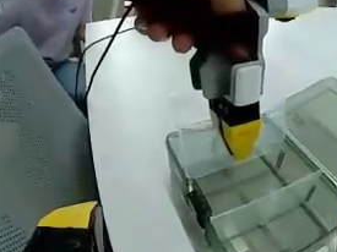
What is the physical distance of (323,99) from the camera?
282 mm

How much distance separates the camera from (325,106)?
27.4 centimetres

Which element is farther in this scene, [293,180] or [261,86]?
[293,180]

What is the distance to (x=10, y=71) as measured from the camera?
0.785 feet

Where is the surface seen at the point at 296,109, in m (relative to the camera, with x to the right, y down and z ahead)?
(0.156, -0.018, 0.288)

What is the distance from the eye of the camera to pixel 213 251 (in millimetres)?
202

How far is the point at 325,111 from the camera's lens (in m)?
0.269

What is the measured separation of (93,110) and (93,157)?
0.099 metres

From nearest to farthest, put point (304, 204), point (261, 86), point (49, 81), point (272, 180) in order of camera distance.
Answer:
point (261, 86) → point (304, 204) → point (272, 180) → point (49, 81)

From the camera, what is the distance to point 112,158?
30.7 cm

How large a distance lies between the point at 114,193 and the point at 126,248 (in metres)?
0.066

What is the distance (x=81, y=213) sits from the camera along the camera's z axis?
10.4 cm

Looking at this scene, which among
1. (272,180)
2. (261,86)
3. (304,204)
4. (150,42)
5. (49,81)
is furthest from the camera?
(150,42)

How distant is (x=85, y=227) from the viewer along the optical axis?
0.312ft

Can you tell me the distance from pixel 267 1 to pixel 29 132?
247 mm

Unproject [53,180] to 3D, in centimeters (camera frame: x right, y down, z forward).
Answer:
(-11.9, 5.8, 24.4)

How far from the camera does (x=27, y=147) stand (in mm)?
229

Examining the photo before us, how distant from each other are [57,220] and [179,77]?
381mm

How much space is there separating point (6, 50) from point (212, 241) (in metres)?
0.281

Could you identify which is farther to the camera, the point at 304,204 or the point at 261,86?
the point at 304,204

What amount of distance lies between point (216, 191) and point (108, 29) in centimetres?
58.6

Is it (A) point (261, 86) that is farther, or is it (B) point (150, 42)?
(B) point (150, 42)

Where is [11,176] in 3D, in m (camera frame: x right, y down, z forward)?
(-0.137, 0.047, 0.192)
